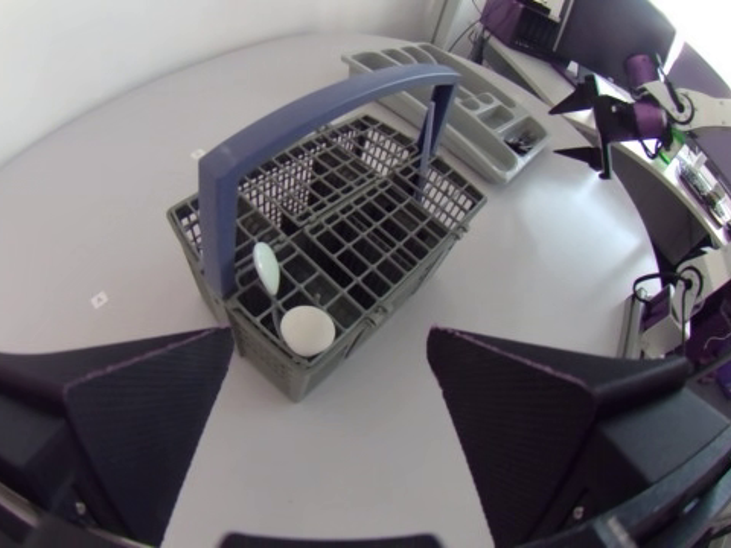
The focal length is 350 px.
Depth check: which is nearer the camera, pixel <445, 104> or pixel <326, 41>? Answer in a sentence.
Comparing how far pixel <445, 104> and pixel <326, 41> are from the camera, the nearer is pixel <445, 104>.
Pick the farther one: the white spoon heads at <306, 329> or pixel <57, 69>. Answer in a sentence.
Between the white spoon heads at <306, 329> and pixel <57, 69>, the object deeper in the scene is pixel <57, 69>.
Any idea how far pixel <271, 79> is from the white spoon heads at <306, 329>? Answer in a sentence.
Taking depth into account, pixel <271, 79> and the white spoon heads at <306, 329> are 54.7 cm apart.
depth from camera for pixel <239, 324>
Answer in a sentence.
The camera is separated from pixel <239, 324> by 20.3 cm.
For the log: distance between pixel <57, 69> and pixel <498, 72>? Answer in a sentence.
Pixel <57, 69> and pixel <498, 72> sit about 144.5 cm from each other.
